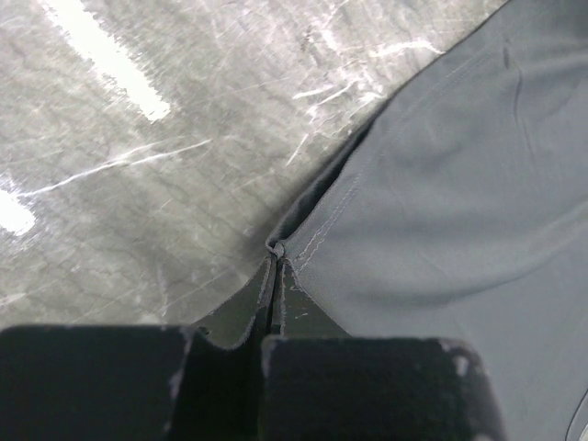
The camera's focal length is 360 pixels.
Operator: Depth to the spot at (57, 306), please.
Robot: approximately 14.9 cm
Operator: Depth-wise, the spot at (525, 164) or the spot at (278, 95): which comes first?
Robot: the spot at (278, 95)
Operator: What's the z-distance of the spot at (463, 125) from the camera?
Robot: approximately 24.0 cm
Operator: Which is the closer of the two, the spot at (450, 172) or the spot at (227, 126)?
Robot: the spot at (227, 126)
Operator: Say the depth of the spot at (513, 212).
Robot: approximately 27.9 cm
